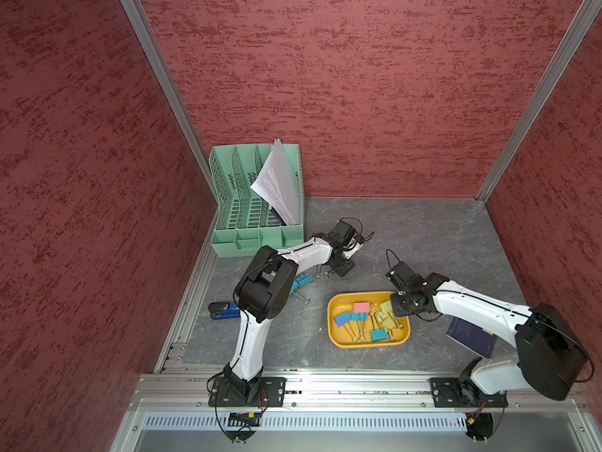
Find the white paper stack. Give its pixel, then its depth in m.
(278, 179), 0.950 m
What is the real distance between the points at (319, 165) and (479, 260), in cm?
73.0
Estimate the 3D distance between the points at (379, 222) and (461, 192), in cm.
42.8
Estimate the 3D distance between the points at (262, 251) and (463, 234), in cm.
86.2
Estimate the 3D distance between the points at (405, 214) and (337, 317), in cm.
54.3
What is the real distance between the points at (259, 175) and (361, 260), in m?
0.480
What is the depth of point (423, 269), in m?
1.011
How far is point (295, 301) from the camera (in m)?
0.926
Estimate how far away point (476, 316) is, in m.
0.526
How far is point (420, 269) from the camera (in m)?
1.017
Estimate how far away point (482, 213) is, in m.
1.190
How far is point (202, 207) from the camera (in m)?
1.128
